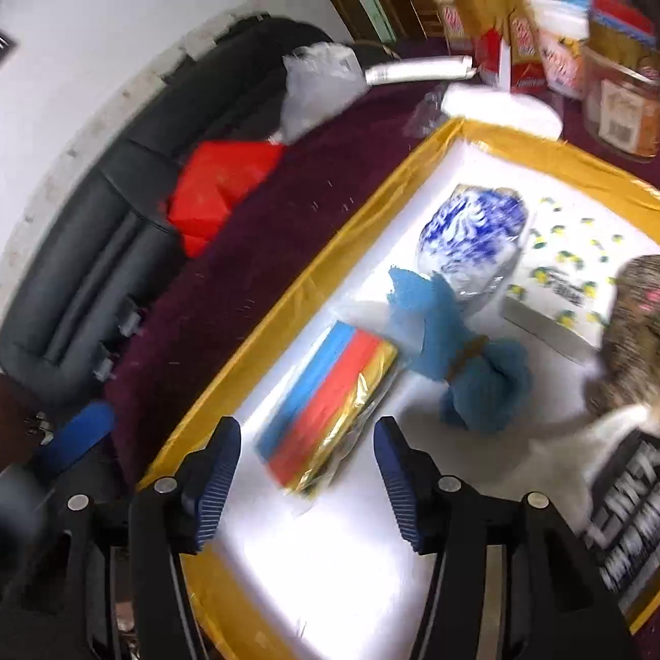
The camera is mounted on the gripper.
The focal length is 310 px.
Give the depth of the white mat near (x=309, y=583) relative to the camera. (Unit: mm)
Roughly 129 mm
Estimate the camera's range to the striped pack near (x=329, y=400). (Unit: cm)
Roughly 13.5 cm
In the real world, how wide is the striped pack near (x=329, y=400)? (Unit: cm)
Roughly 3.8 cm
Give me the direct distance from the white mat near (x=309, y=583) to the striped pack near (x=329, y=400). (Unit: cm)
Roughly 10.3 cm
